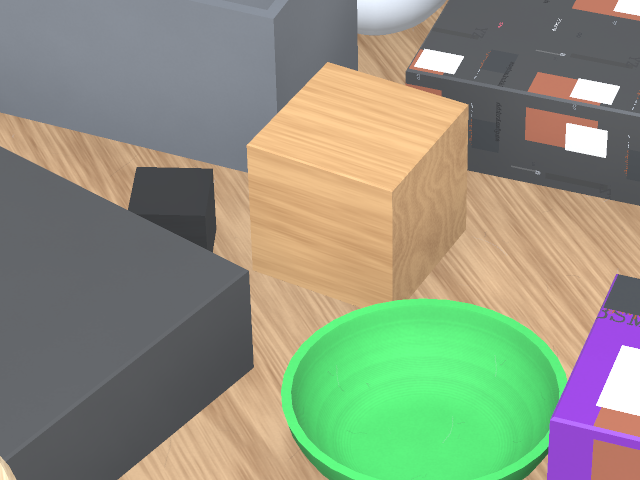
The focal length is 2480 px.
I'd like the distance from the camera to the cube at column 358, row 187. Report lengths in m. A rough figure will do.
Roughly 0.77 m.
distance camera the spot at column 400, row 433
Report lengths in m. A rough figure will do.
Roughly 0.75 m.
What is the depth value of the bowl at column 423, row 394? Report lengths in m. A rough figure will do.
Roughly 0.76 m.
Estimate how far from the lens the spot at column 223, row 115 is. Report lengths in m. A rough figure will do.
Roughly 0.85 m.
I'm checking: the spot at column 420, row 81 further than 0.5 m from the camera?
Yes.
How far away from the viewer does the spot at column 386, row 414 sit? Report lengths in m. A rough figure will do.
Roughly 0.75 m.
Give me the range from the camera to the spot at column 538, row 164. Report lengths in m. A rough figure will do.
Roughly 0.84 m.
